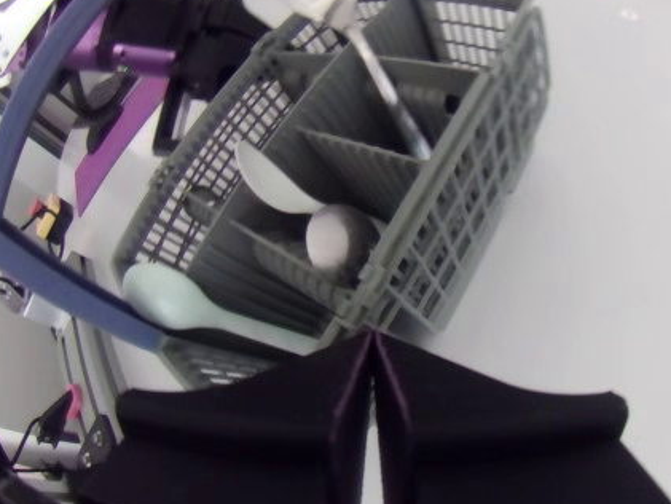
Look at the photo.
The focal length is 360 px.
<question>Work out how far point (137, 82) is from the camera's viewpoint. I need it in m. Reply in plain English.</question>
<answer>The z-distance from the camera to point (137, 82) is 0.705m.</answer>
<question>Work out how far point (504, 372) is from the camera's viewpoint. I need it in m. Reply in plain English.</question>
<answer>The z-distance from the camera to point (504, 372) is 0.176m.</answer>
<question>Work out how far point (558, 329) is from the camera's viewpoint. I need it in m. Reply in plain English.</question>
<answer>The z-distance from the camera to point (558, 329) is 0.169m.</answer>
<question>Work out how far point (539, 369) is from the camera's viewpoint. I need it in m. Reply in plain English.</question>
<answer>The z-distance from the camera to point (539, 369) is 0.166m.</answer>
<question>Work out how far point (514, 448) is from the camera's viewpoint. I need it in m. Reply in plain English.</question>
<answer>The z-distance from the camera to point (514, 448) is 0.036m.</answer>
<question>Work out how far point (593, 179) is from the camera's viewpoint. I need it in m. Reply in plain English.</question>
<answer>The z-distance from the camera to point (593, 179) is 0.187m.</answer>
